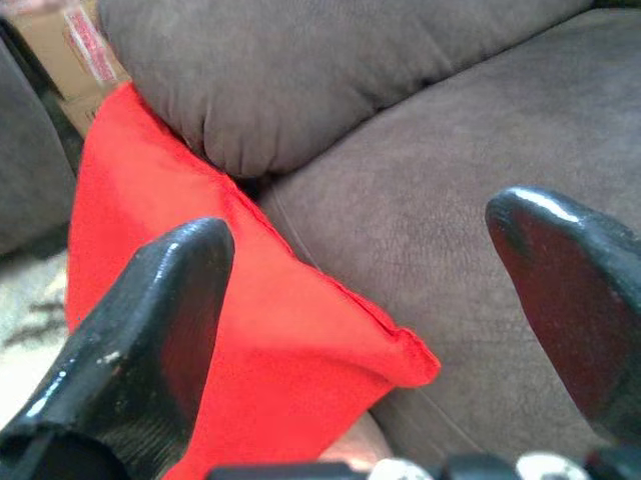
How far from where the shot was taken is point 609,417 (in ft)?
0.227

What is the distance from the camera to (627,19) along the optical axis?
1.416 ft

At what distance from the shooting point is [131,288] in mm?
66

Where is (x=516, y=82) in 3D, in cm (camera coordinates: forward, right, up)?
(36.8, 18.1, 13.8)

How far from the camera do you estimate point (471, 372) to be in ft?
0.746

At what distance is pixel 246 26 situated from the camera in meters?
0.323

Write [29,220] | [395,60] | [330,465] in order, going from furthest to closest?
[29,220] → [395,60] → [330,465]

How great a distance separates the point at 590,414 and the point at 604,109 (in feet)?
1.057

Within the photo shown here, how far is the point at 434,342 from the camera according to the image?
0.246 metres

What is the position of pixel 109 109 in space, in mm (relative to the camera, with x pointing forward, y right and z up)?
(393, -202, 120)

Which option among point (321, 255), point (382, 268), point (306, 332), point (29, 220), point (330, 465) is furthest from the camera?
point (29, 220)

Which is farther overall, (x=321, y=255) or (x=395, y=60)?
(x=395, y=60)

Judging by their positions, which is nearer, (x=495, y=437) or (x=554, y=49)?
(x=495, y=437)

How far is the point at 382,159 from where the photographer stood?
1.095 feet

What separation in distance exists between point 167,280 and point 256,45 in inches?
11.81

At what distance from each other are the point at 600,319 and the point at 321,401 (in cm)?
19.3

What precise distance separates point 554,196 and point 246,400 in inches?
7.91

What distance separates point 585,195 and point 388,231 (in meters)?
0.128

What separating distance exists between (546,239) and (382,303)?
205 millimetres

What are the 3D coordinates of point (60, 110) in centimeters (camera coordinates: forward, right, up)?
(96.7, -61.5, 29.3)

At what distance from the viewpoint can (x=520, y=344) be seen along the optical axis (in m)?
0.217

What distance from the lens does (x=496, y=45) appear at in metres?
0.431

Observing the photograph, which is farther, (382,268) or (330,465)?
(382,268)
